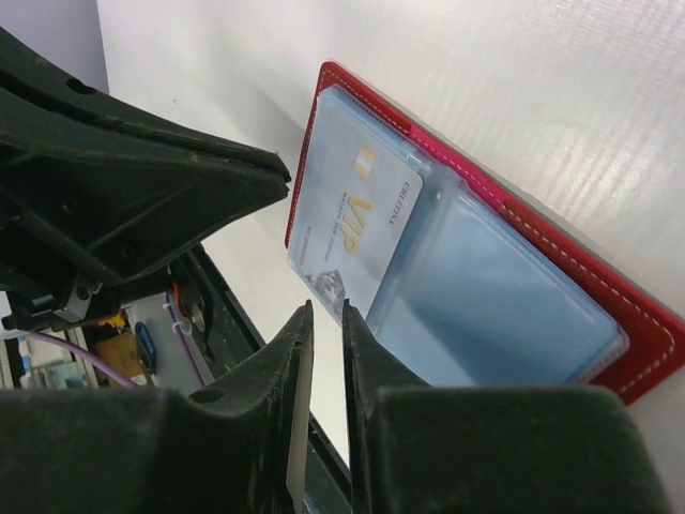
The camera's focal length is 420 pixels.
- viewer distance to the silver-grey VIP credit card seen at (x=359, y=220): 17 cm
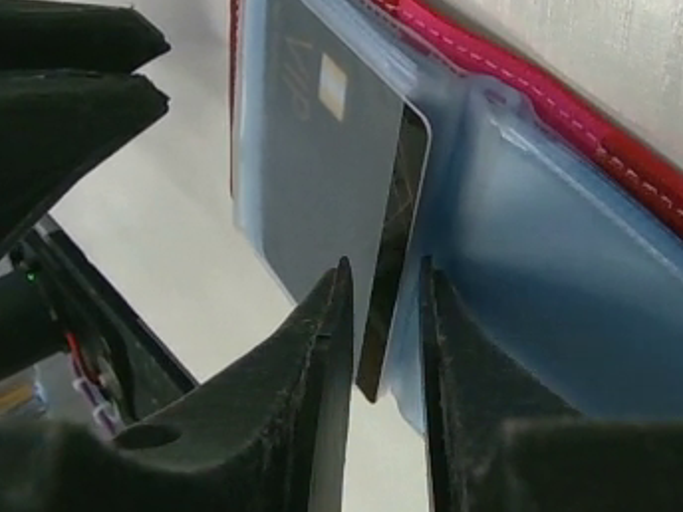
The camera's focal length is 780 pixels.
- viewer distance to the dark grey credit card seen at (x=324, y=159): 16 cm
